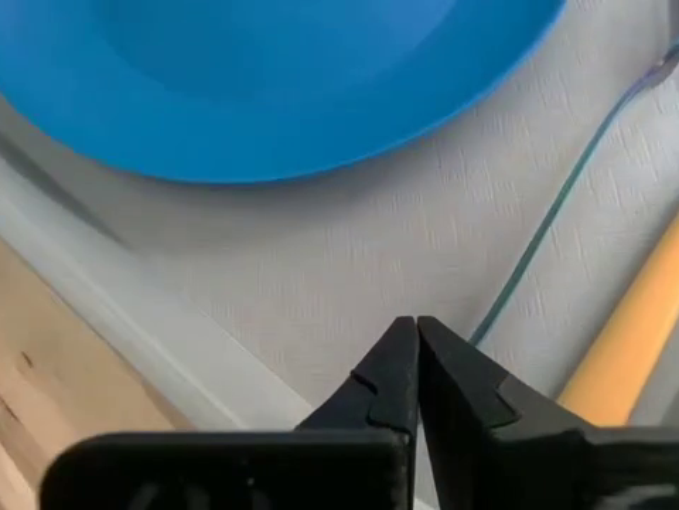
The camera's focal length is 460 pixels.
For this image, is the camera closer to point (570,442) or not, when compared with point (589,261)? Reply YES or NO.
Answer:
YES
Need depth of point (464,208) from the camera. Use inches. Just the number.
Answer:
6.3
Do you think point (432,356) or point (372,335) is closer to the camera?
Answer:
point (432,356)
Checking: how far is point (36,278) from my camera right now in inches? Just the number.
Answer:
7.0
